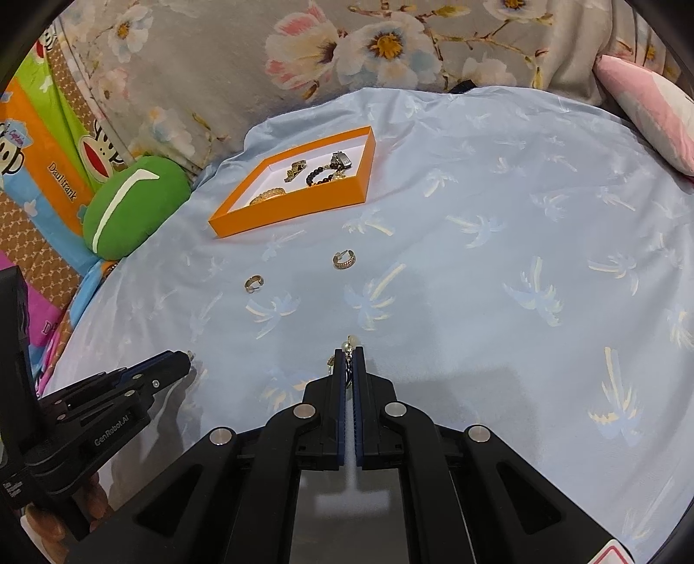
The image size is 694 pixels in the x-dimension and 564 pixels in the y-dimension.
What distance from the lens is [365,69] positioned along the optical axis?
42.1 cm

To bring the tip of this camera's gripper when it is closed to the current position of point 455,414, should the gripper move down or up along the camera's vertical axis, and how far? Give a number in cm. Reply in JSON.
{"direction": "down", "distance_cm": 2.1}

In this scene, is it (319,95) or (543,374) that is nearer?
(543,374)

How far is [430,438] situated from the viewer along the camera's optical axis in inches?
2.55

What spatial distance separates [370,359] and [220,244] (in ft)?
0.872

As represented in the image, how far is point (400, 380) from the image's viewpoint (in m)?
0.131

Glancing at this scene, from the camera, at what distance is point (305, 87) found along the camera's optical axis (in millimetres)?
461

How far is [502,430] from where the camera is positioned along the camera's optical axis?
9.5 centimetres

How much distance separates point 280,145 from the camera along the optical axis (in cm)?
51.7

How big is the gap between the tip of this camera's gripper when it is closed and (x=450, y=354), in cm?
5.2

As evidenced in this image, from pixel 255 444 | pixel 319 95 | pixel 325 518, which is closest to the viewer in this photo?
pixel 255 444

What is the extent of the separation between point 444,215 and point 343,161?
0.636ft

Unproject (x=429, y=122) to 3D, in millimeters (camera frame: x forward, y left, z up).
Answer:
(358, -130, 273)

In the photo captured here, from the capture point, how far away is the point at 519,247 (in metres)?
0.162

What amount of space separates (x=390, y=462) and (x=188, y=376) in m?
0.180

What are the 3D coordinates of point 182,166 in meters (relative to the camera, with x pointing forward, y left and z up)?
(0.612, 0.485, 0.366)

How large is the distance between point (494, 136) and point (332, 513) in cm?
44.8

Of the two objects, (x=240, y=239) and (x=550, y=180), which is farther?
(x=240, y=239)

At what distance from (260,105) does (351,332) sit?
60.6 centimetres

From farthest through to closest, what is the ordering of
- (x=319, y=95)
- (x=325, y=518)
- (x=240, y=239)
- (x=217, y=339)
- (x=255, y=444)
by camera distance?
(x=319, y=95) → (x=240, y=239) → (x=217, y=339) → (x=325, y=518) → (x=255, y=444)

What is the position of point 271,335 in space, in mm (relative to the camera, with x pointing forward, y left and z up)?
(181, 54, -30)

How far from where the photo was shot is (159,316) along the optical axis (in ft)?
0.835

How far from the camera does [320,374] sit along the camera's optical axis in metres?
0.148

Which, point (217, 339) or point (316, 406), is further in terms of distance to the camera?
point (217, 339)

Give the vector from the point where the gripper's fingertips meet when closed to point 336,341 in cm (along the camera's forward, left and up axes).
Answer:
(3.2, 0.8, 0.6)

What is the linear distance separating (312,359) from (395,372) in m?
0.051

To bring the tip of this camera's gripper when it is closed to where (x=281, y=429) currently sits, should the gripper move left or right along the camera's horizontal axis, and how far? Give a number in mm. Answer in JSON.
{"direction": "left", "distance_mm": 21}
